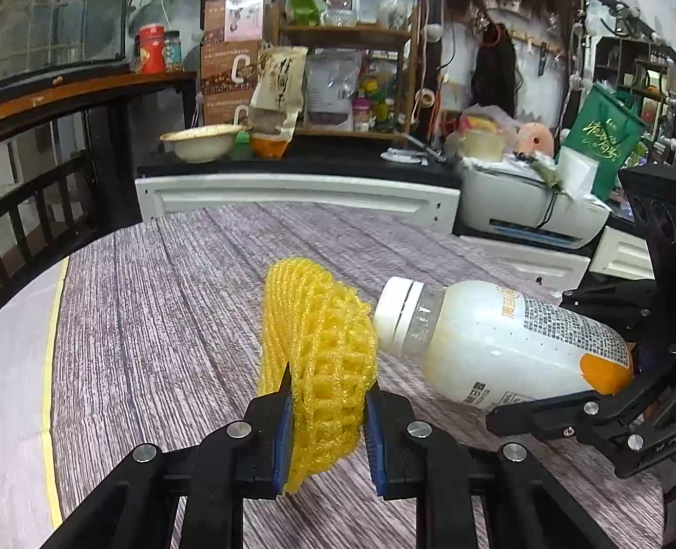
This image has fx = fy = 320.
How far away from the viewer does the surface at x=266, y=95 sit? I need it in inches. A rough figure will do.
about 24 inches
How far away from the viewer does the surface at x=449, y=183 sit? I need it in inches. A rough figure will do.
about 25 inches
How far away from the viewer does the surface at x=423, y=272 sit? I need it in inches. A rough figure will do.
about 14 inches
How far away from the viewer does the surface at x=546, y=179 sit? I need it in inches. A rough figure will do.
about 21 inches
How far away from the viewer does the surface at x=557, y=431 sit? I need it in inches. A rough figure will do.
about 4 inches
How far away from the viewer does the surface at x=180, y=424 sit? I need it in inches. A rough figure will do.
about 7 inches
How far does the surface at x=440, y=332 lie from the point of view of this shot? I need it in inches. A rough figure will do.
about 5 inches
